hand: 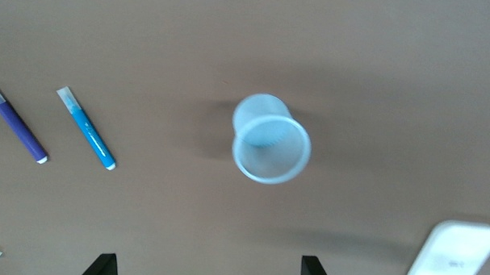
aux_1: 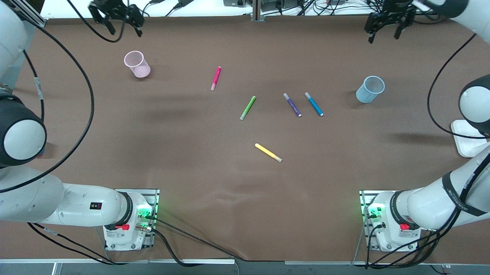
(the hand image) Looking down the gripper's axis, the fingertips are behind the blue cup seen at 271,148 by 30 centimeters.
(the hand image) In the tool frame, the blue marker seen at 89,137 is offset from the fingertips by 19 centimeters to the left, 4 centimeters up and 29 centimeters forward.
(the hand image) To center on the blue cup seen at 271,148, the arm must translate right.
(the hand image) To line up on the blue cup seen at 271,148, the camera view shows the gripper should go up.
